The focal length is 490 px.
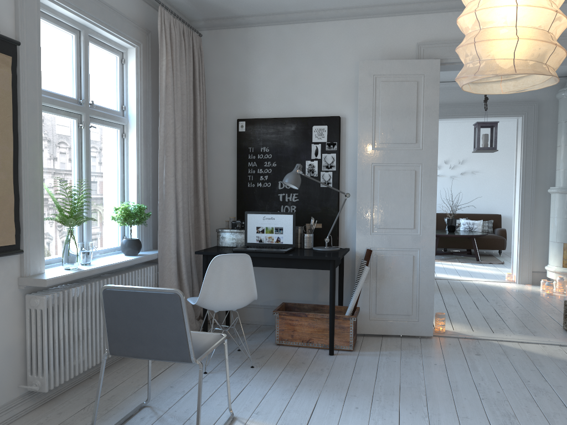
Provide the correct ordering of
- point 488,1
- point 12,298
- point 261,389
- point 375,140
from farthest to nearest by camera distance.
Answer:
point 375,140
point 261,389
point 12,298
point 488,1

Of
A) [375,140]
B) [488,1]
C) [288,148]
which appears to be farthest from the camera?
[288,148]

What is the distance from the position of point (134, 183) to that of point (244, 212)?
1076 mm

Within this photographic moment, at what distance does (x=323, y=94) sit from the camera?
437cm

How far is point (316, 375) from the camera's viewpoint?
332 cm

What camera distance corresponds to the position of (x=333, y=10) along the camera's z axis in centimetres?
423

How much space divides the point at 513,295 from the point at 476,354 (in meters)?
2.64

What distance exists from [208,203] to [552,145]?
16.2 ft

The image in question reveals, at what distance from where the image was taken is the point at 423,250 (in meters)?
4.15

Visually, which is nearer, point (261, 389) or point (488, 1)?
point (488, 1)

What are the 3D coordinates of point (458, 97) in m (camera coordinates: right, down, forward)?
(2.47, -1.75, 6.95)

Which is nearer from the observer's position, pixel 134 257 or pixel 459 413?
pixel 459 413

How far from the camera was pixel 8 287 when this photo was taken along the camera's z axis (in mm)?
2634

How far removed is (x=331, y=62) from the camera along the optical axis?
171 inches

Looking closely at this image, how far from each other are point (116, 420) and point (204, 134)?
8.70 ft

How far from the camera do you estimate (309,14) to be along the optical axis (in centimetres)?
428

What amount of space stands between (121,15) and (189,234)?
1.77 meters

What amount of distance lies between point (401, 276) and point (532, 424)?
170cm

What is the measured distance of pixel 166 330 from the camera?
2.25 meters

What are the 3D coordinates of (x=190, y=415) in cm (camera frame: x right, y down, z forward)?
(-51, 107, 270)

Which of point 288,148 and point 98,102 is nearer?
point 98,102

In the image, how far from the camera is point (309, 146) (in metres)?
4.37

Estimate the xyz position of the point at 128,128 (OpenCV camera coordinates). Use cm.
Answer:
(-122, -73, 386)
